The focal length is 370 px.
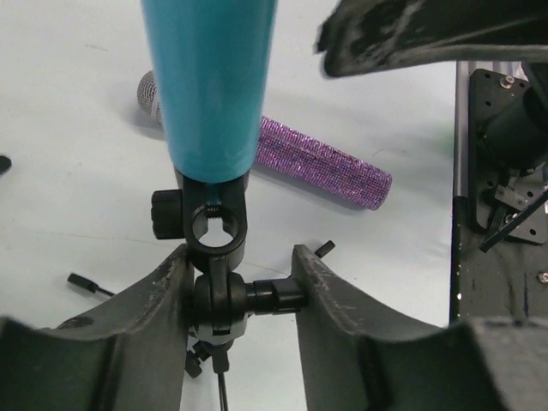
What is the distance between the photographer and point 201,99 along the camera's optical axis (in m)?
0.097

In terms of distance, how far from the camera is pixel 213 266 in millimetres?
117

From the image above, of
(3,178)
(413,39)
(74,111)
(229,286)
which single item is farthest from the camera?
(74,111)

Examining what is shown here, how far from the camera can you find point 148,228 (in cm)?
30.9

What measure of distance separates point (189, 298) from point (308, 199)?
239mm

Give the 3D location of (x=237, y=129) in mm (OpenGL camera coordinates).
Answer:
(-11, 22, -108)

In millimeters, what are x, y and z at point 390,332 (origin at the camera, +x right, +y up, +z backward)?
(20, -22, -64)

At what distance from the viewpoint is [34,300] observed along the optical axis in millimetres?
272

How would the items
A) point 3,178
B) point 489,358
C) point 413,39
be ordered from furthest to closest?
point 3,178, point 413,39, point 489,358

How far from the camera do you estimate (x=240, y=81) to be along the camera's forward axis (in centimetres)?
9.5

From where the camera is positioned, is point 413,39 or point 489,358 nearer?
point 489,358

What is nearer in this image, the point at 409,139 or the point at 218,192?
the point at 218,192

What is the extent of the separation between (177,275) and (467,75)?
0.452 metres

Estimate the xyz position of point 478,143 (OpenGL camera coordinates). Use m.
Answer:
(0.205, 0.062, -0.385)

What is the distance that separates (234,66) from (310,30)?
1.257ft

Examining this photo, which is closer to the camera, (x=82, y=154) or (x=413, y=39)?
(x=413, y=39)

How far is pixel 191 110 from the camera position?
0.100m

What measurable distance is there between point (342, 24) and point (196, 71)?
42 millimetres

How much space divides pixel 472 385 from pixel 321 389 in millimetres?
59

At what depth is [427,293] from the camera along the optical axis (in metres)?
0.327

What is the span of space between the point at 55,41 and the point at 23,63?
41mm

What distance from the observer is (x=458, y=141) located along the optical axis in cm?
39.8

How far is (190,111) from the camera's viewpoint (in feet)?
0.331
